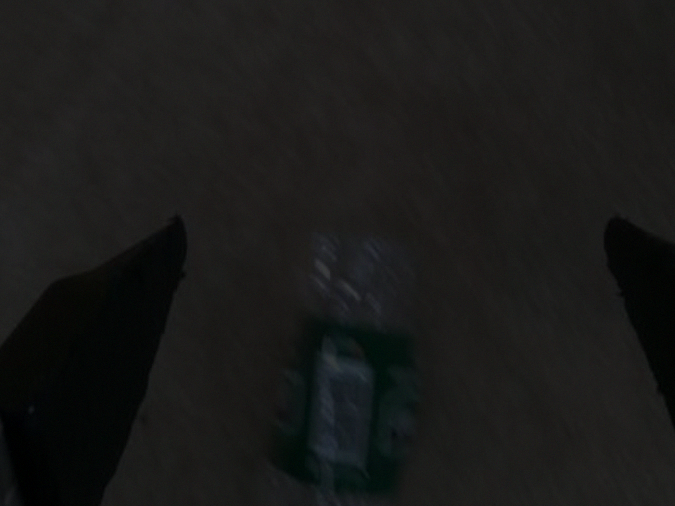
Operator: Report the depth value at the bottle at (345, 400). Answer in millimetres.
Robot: 200 millimeters
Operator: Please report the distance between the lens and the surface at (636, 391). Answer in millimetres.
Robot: 205 millimeters
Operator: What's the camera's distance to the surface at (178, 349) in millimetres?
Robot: 288 millimeters
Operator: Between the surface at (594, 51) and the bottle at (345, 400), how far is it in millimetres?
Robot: 165 millimeters
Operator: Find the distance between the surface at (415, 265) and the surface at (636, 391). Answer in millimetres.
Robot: 101 millimeters
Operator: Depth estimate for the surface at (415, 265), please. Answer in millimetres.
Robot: 246 millimeters
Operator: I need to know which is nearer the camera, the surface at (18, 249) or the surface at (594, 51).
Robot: the surface at (594, 51)
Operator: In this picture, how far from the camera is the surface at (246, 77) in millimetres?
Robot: 300 millimeters
